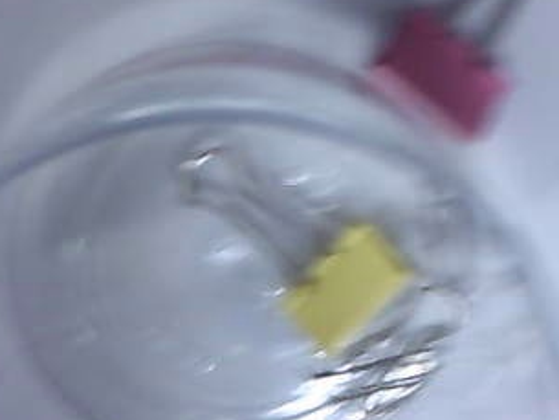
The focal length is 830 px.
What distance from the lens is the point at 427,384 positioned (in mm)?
193

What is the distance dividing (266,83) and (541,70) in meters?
0.058

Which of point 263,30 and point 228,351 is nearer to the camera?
point 263,30

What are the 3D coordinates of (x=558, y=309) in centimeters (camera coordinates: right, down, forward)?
(6.4, 2.3, 18.7)

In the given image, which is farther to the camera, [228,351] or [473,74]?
[228,351]

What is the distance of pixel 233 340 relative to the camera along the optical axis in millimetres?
186

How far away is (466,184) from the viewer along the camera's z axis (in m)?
0.177

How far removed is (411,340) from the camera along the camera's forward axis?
0.189m

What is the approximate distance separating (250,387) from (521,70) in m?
0.091

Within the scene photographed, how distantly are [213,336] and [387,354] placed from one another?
3.9cm

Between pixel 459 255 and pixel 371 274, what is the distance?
0.022 m

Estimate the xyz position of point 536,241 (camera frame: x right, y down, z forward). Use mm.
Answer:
(57, 7, 182)

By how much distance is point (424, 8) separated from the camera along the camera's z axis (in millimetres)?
165

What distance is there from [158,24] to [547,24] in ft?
0.260

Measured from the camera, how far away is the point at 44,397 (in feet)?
0.620

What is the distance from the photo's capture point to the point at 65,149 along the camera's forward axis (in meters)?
0.172

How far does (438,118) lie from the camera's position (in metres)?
0.161

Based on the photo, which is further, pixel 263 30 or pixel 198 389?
pixel 198 389

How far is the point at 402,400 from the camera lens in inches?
7.62

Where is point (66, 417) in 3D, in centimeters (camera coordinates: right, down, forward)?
(-4.5, 4.4, 19.1)
